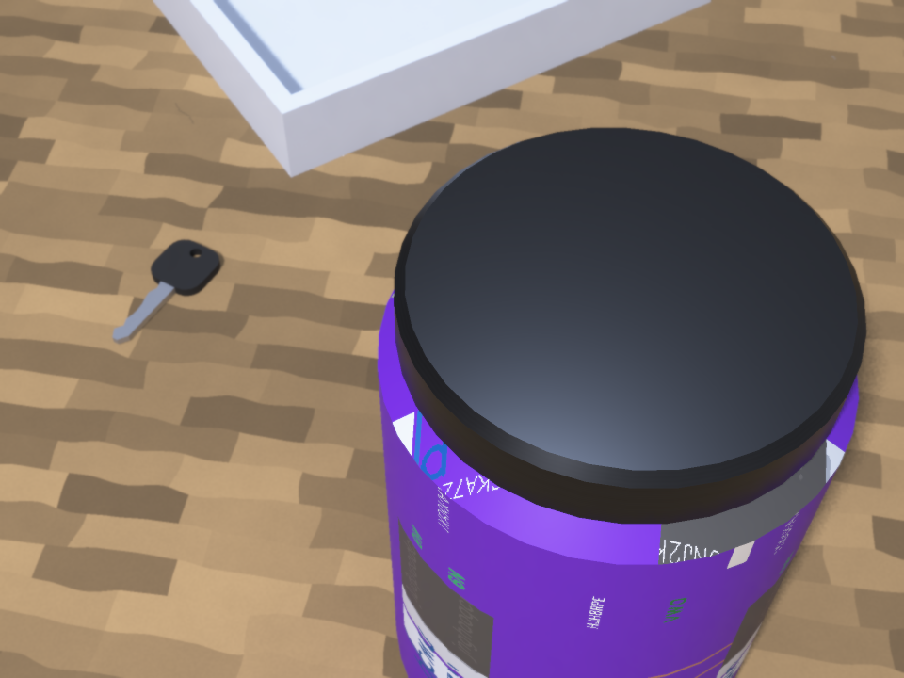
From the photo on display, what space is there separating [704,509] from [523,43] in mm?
283

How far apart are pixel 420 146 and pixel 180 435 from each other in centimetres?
14.2

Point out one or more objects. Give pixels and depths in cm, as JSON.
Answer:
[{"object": "jar", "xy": [608, 407], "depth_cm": 18.8}]

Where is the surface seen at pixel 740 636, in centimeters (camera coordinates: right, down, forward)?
(5.8, 6.0, 23.8)

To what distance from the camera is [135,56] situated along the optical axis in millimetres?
458

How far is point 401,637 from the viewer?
0.945 ft

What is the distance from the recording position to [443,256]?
20.8 centimetres

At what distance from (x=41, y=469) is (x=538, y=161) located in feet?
0.636

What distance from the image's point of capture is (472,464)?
0.641 feet

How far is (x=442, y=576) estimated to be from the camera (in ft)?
0.743

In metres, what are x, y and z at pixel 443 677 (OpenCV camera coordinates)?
(-0.002, 0.075, 0.264)

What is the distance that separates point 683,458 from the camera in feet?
0.598

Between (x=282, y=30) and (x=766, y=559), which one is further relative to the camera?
(x=282, y=30)

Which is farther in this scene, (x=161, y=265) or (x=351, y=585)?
(x=161, y=265)

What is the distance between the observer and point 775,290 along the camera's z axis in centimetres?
20.3

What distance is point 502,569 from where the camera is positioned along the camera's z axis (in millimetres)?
207

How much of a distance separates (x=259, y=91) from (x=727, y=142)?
0.168 metres

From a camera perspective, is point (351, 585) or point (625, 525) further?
point (351, 585)
